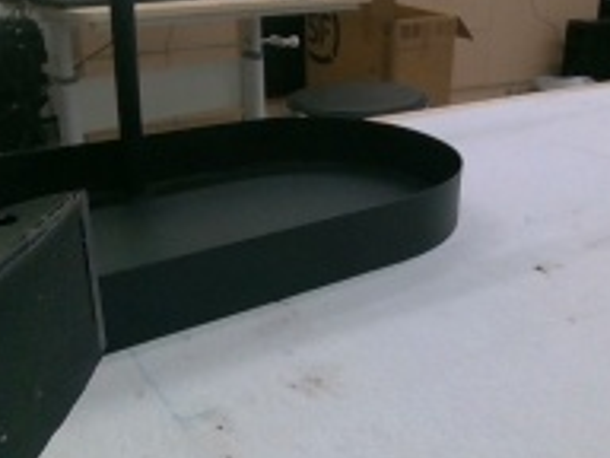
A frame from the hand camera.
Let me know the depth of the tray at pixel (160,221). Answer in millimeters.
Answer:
356 mm, roughly.
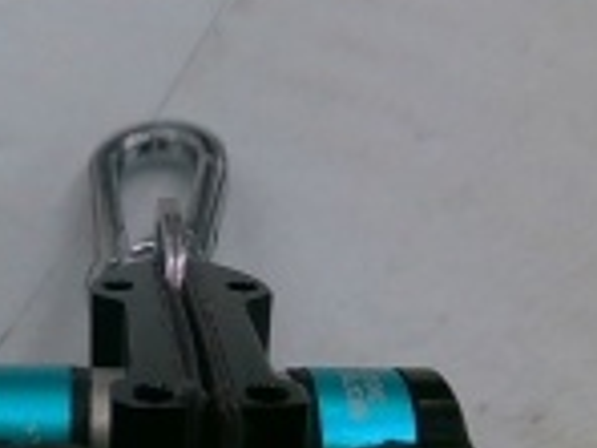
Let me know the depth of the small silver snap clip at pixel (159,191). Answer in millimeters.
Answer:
154 mm, roughly.
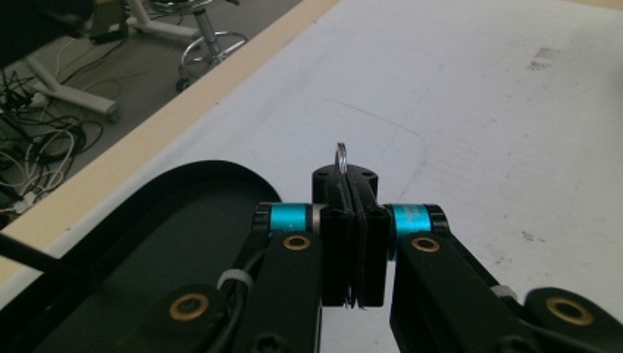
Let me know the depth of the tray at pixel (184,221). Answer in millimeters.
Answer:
292 mm, roughly.
